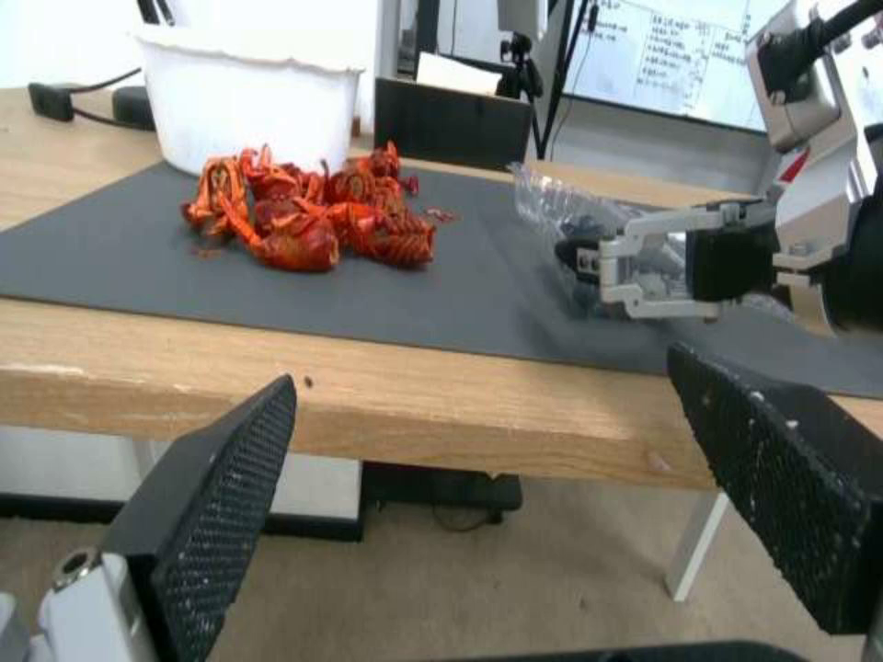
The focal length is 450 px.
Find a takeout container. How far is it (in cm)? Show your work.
Position in the image: (228, 90)
Edge pixels: (150, 98), (353, 107)
Size in the image = sqrt((353 - 150)^2 + (107 - 98)^2) = 203 px
True size: about 18.6 cm
Depth = focal length * true size / size in the image = 450 * 18.6 / 203 = 41.2 cm
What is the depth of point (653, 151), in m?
2.93
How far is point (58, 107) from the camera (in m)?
0.53
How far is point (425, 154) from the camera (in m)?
0.66
